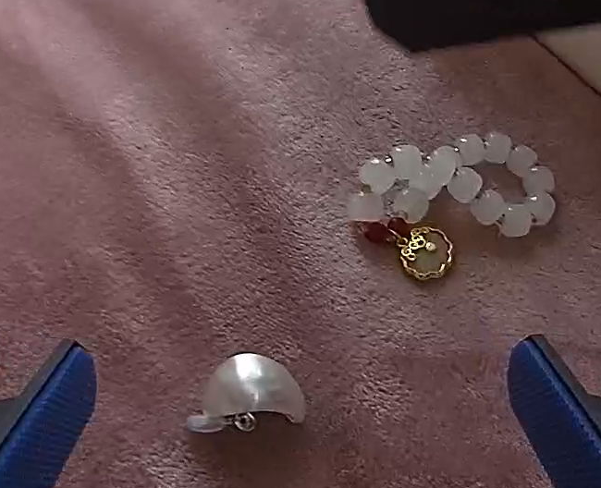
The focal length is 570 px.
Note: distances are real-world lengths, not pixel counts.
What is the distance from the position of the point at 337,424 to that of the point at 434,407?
0.026 meters

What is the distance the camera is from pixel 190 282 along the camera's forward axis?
0.152 metres

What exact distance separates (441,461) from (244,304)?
6.6 centimetres

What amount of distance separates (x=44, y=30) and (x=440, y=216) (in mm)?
162

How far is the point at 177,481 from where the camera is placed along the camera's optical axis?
0.416 ft

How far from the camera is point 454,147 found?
7.13 inches

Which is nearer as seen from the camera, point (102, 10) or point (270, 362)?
point (270, 362)

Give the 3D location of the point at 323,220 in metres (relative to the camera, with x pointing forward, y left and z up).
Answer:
(0.165, -0.007, 0.007)

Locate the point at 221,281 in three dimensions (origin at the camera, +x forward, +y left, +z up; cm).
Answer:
(15.3, 2.1, -1.0)

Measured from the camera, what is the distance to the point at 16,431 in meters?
0.081

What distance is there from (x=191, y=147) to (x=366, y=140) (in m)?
0.056

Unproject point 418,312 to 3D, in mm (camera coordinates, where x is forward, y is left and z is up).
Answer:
(154, -32, -19)

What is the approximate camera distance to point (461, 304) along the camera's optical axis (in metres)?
0.156

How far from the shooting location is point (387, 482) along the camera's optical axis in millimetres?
131

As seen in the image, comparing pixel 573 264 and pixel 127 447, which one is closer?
pixel 127 447

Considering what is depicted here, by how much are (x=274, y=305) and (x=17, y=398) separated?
7.6cm

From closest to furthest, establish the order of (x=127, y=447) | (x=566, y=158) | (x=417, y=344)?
(x=127, y=447), (x=417, y=344), (x=566, y=158)

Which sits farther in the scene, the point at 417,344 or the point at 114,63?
the point at 114,63

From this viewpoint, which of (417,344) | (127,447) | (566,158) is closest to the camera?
(127,447)

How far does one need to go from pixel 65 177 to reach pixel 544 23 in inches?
5.60

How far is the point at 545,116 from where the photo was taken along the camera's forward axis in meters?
0.193

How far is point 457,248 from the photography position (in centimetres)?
16.5

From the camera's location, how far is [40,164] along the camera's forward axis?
0.538 ft
